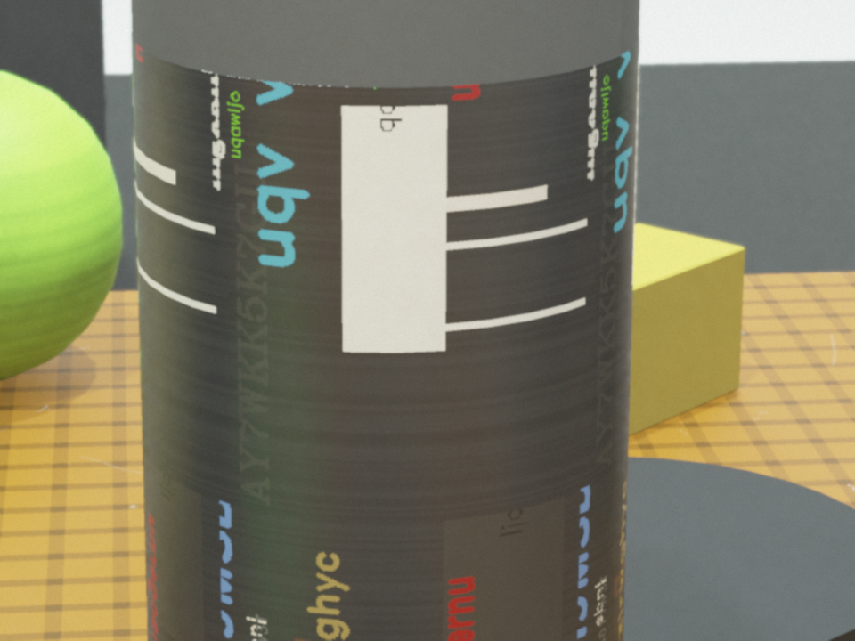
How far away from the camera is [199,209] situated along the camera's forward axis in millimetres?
365

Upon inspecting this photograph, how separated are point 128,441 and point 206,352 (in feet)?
0.674

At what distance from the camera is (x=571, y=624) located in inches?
15.17

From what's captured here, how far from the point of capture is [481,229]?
0.359 m

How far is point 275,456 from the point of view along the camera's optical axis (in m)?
0.369

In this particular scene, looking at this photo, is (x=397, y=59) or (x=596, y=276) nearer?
(x=397, y=59)

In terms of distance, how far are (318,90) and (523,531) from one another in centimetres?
6.6

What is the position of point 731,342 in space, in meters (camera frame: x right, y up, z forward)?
(0.064, -0.005, 0.598)

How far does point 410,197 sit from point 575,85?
0.026 meters

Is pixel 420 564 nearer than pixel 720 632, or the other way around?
pixel 420 564

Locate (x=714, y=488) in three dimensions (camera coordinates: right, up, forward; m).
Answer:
(0.054, -0.032, 0.538)

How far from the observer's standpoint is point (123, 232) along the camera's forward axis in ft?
13.076

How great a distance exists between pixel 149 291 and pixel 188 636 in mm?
48

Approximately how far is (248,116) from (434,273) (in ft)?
0.100

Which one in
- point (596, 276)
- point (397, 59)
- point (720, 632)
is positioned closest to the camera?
point (397, 59)

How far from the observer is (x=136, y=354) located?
2.050ft

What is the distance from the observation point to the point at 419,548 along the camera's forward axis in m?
0.370

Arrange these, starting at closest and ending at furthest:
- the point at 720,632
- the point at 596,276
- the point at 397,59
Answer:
the point at 397,59
the point at 596,276
the point at 720,632

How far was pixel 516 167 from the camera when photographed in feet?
1.176

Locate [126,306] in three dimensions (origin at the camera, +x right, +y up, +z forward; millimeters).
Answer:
(-70, 3, 658)

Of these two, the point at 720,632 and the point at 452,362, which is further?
the point at 720,632

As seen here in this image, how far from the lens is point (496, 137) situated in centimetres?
35.6

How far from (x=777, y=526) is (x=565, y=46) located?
183 millimetres
